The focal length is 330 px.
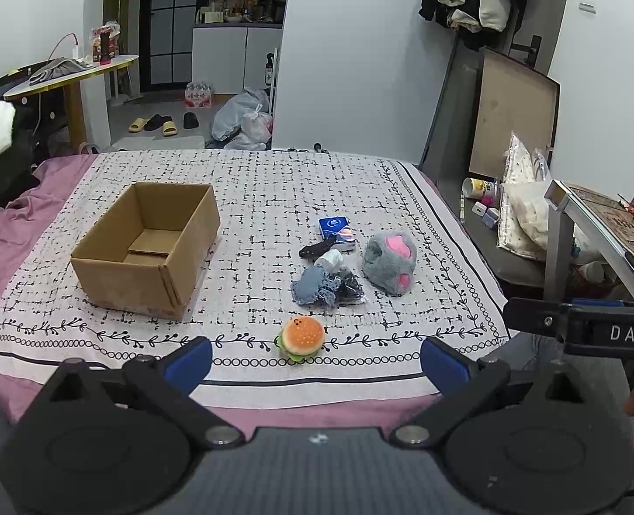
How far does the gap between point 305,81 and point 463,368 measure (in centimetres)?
173.8

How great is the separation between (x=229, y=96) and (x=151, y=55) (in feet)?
3.75

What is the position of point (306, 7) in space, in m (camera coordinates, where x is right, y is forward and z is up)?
(-0.052, 1.259, 1.237)

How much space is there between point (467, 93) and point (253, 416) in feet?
3.17

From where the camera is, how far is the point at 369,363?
1.341ft

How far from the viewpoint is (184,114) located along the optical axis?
7.548 ft

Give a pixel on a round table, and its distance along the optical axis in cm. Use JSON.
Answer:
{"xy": [70, 79], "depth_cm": 65.4}

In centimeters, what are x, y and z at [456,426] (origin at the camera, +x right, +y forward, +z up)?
(3.2, 6.2, -3.8)

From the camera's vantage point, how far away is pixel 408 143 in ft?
5.97

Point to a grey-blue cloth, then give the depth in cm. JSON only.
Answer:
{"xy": [315, 287], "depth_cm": 45.2}

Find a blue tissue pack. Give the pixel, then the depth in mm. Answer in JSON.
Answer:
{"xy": [337, 230], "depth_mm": 580}

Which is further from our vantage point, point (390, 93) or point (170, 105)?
point (170, 105)

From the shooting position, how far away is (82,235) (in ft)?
1.64

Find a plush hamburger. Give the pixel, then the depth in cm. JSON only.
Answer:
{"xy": [302, 340], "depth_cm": 37.8}

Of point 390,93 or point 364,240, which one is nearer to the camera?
point 364,240

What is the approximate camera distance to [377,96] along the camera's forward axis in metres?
1.62

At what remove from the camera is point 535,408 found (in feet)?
0.19

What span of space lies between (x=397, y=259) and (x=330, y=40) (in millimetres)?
1438

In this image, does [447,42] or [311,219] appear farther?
[447,42]

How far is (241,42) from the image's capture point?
2.28 metres

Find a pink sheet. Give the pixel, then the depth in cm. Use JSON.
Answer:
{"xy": [53, 187], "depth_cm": 62.8}

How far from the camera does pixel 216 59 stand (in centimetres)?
234.9
